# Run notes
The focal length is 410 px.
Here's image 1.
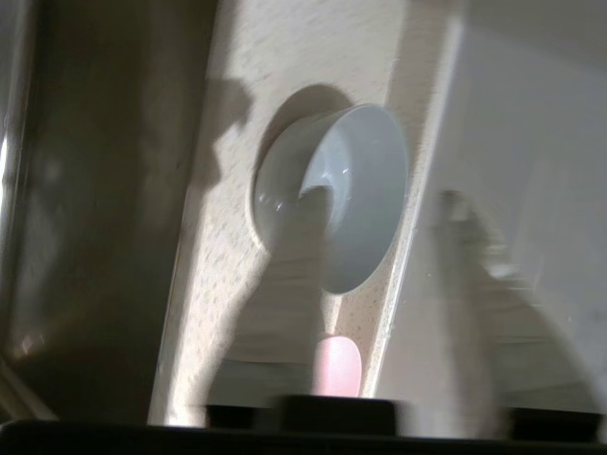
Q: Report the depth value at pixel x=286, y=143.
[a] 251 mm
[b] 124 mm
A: a
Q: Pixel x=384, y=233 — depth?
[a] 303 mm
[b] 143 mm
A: a
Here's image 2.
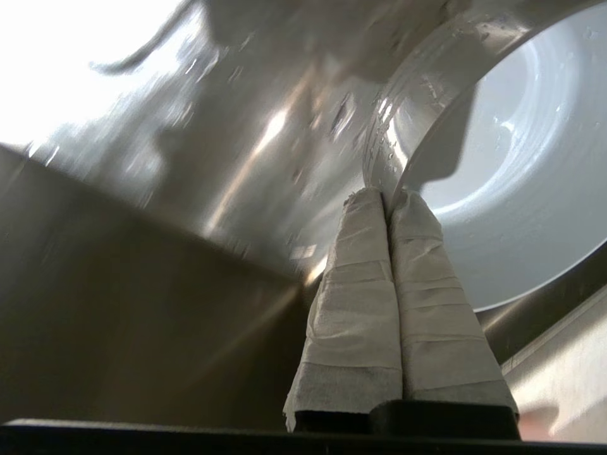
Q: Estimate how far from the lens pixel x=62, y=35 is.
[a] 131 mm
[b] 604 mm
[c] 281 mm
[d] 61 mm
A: c
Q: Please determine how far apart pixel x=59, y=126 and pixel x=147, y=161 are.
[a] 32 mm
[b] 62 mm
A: b
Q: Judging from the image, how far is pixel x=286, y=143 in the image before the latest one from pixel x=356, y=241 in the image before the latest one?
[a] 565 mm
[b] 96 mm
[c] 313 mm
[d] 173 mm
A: b
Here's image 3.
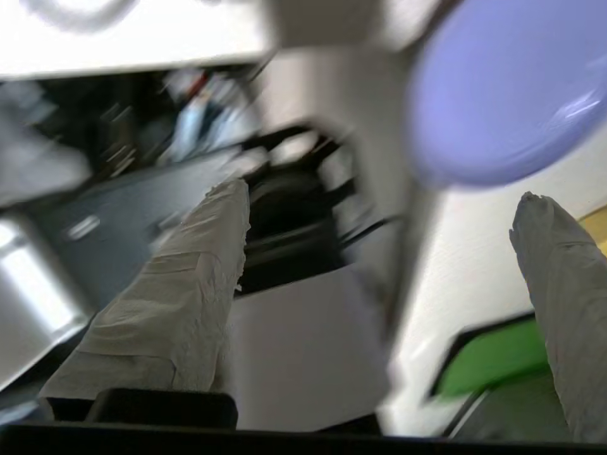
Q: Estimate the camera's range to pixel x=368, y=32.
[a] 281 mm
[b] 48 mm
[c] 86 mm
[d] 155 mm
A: a
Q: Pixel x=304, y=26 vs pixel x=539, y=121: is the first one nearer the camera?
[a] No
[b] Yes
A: b
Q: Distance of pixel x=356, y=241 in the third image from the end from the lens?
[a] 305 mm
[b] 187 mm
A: a
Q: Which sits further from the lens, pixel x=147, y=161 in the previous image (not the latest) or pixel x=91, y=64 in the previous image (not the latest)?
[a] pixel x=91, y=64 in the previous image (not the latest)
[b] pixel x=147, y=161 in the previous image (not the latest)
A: b
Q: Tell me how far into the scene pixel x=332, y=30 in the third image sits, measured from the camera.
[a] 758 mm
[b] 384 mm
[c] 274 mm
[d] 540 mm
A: c
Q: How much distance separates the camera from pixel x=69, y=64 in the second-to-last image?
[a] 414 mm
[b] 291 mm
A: b
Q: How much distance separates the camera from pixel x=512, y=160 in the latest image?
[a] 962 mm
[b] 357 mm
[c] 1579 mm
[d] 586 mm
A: b
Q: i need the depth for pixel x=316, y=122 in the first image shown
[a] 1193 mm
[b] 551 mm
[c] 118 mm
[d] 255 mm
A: d
